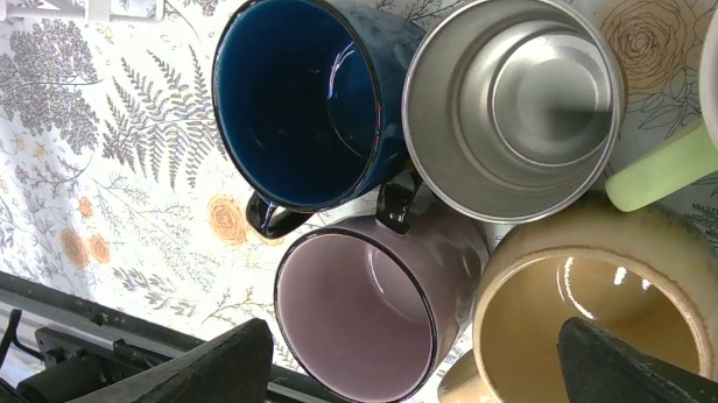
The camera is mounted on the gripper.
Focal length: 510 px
To slide the mauve mug near (377, 285) toward the pale green handle, which way do I push it, left or right, from the camera's view?
Answer:
right
Suppose a robot must pull the pale green handle, not push it, so it lines up with the image centre. Which side of the pale green handle should the gripper hold, left or right?
Answer:
left
If one sentence says the tan mug near (633, 295) is not left of centre and another says the tan mug near (633, 295) is not right of centre, which sentence is correct, the second or the first?
Answer:
the first
Which direction, left or right, in the camera's frame, would you tell someone to slide the gripper so it sits level with the tan mug near (633, 295) side to side?
Answer:
right
